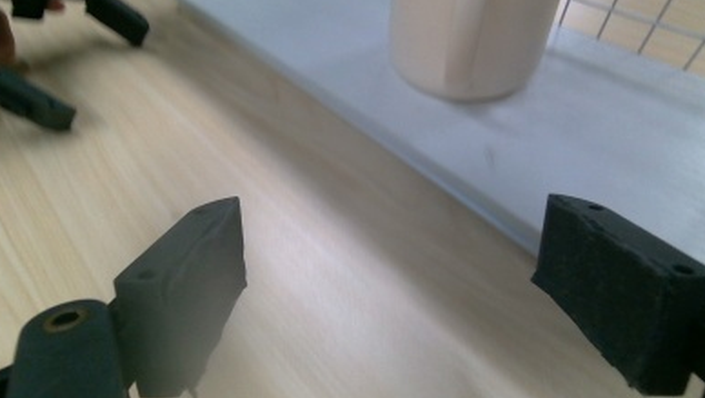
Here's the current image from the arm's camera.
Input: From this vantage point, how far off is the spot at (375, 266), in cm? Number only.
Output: 16.8
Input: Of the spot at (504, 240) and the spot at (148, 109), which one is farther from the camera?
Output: spot at (148, 109)
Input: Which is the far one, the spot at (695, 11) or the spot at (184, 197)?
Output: spot at (695, 11)
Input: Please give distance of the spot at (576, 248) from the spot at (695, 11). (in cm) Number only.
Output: 32.5
